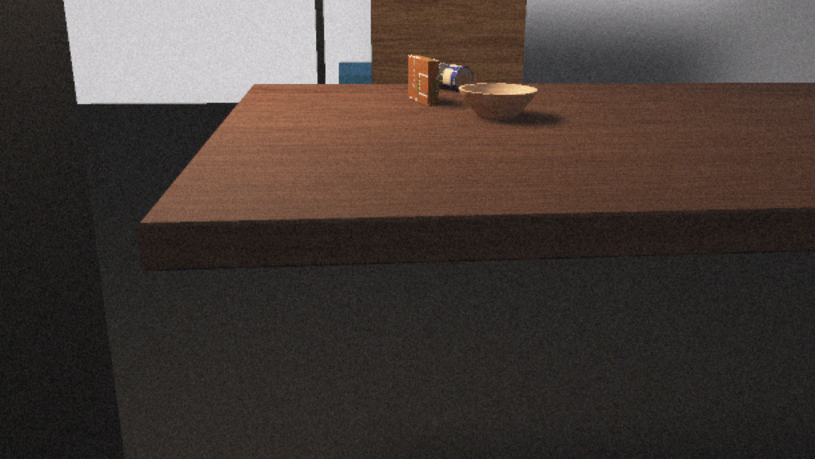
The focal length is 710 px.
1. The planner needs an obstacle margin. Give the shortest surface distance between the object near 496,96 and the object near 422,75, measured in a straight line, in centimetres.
roughly 4.4 cm
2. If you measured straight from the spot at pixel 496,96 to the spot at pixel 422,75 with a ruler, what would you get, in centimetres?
roughly 13.4 cm
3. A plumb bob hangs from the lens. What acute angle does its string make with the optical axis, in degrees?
roughly 71 deg
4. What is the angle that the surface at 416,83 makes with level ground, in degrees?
roughly 90 deg
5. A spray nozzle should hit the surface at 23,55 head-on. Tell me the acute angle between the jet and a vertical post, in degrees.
roughly 90 deg
